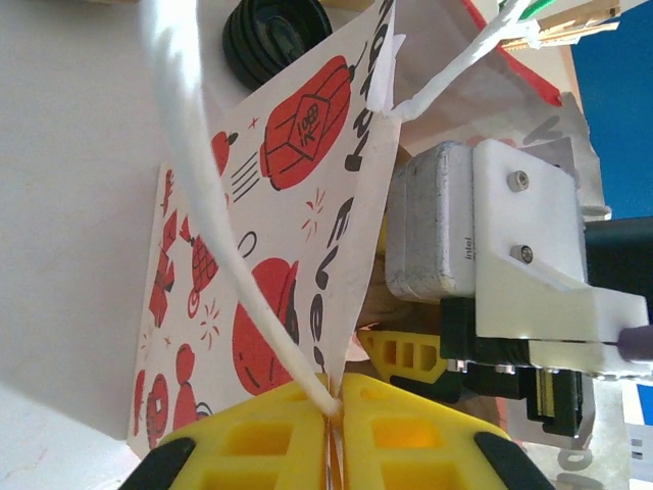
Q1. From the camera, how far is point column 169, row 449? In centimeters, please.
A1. 6.1 cm

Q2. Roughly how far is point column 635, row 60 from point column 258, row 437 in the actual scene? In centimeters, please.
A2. 77.6 cm

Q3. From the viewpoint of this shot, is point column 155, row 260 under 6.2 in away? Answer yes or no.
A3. no

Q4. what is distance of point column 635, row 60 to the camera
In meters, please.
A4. 0.599 m

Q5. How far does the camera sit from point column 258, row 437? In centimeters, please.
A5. 7.1 cm

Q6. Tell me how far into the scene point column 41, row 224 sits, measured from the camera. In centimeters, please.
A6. 26.2 cm

